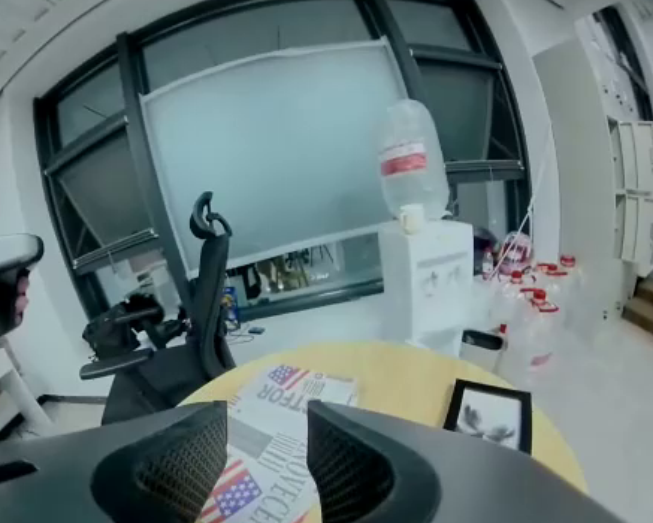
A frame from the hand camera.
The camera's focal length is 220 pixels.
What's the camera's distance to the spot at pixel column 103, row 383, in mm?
1097
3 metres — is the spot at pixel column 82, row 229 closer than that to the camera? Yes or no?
Yes.
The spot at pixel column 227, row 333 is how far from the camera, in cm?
125.3
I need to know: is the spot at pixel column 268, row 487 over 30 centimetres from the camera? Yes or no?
No.
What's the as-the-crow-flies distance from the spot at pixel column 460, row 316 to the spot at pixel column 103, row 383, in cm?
247.0
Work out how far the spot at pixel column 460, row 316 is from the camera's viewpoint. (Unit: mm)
959
